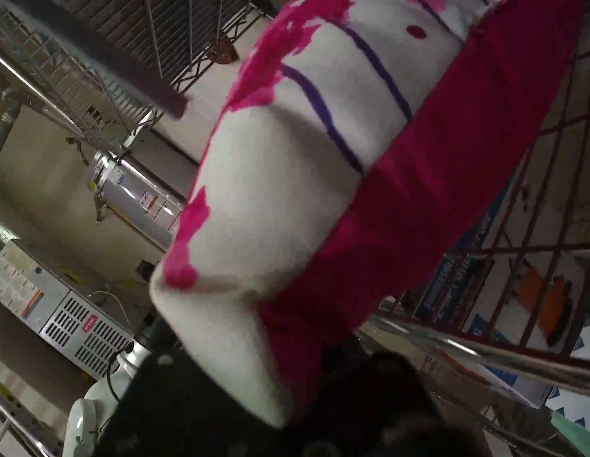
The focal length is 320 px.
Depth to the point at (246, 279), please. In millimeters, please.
It's roughly 79mm from the lens.
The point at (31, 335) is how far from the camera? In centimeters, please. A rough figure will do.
203cm, roughly.
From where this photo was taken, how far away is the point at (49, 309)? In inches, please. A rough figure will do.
Maybe 67in.
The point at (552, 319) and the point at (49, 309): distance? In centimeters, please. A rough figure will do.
About 226cm.
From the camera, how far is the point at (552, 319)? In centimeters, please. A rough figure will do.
The camera is 40cm from the point at (552, 319).
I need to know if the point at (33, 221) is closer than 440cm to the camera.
yes
